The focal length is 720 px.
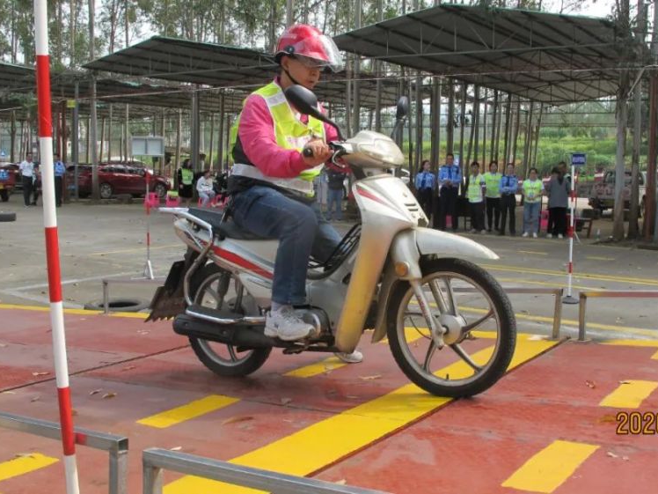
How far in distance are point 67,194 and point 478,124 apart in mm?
15400

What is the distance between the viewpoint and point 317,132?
4427 millimetres

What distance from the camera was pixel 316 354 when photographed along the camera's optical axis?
5339 mm

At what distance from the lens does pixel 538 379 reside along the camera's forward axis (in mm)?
4460

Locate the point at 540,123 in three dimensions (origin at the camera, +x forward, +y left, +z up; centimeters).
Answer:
(3241, -958, 558)

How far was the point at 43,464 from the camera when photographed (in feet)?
11.1

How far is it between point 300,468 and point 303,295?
1.12 m

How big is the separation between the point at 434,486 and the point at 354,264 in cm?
138

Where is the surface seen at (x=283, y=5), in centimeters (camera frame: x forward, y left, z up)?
(3528, 218, 1168)

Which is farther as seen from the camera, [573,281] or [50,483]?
[573,281]

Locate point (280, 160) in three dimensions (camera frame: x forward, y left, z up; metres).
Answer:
(3.94, 0.26, 0.47)

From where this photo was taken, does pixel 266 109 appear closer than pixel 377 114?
Yes

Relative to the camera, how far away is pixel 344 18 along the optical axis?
4119cm

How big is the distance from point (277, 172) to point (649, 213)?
13150 millimetres

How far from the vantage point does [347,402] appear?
4109 mm

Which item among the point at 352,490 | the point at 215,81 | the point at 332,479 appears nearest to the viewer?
the point at 352,490

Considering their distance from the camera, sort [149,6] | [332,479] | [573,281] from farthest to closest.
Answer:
1. [149,6]
2. [573,281]
3. [332,479]

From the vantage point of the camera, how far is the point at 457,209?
18746 mm

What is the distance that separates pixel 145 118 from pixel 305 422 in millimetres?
48868

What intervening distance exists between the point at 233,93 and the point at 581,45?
682 inches

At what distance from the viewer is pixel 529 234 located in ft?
55.5

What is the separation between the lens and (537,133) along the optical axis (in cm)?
3263
